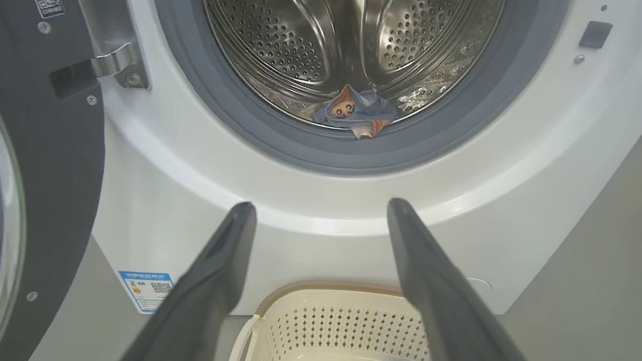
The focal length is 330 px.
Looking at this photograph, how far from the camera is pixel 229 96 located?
29.6cm

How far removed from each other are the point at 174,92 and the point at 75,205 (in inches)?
4.58

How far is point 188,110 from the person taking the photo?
0.301 metres

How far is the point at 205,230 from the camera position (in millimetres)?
384

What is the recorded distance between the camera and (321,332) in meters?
0.495

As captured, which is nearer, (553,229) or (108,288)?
(553,229)

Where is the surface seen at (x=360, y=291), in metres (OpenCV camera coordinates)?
(0.053, 0.145, 0.450)

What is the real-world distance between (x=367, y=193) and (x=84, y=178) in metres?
0.263

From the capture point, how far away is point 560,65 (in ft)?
0.905

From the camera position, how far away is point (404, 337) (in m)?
0.486

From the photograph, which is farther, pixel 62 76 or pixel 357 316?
pixel 357 316

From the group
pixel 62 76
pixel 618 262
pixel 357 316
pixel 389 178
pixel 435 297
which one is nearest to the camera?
pixel 435 297

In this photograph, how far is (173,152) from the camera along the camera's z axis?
1.074ft

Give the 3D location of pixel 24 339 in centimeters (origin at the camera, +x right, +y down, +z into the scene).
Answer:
(-21.5, 11.6, 24.7)

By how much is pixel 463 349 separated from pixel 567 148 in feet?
1.119

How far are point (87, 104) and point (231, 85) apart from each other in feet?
0.364

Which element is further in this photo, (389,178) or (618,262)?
(618,262)

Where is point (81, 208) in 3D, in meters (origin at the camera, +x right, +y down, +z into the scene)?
(-0.180, 0.021, 0.254)

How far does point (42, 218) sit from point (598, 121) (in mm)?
460

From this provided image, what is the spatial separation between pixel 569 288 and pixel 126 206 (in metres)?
0.705

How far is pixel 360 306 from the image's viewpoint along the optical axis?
1.516 feet

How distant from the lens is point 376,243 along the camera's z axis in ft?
1.347

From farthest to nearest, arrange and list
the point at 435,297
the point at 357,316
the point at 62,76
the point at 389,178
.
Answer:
the point at 357,316 → the point at 389,178 → the point at 62,76 → the point at 435,297
